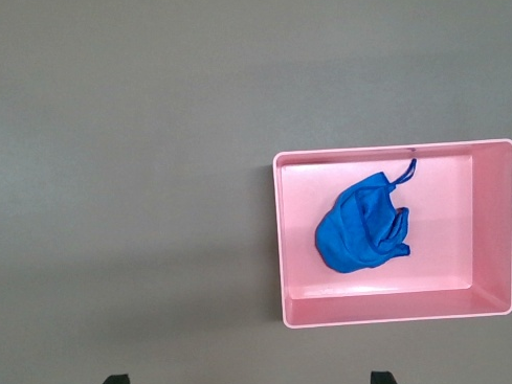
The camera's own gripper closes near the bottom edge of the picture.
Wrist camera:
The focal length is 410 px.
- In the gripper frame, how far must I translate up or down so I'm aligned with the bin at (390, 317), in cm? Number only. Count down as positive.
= 10.7
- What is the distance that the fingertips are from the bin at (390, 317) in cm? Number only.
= 44.7
